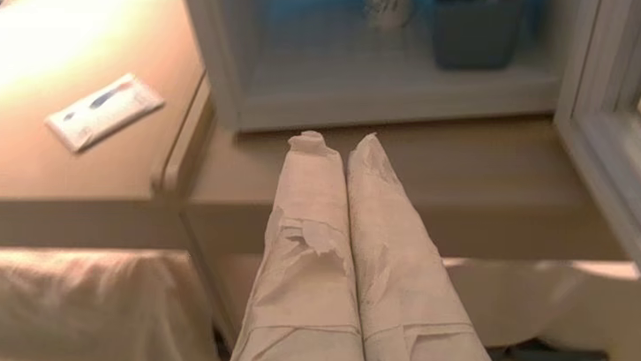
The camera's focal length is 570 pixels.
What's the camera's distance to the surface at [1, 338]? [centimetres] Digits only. 103.0
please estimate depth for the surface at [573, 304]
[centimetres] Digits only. 80.3
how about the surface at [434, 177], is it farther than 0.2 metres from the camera Yep.
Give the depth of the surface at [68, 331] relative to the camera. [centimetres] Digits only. 98.5
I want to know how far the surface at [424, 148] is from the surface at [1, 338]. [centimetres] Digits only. 88.7
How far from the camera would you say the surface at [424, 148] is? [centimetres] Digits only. 60.2
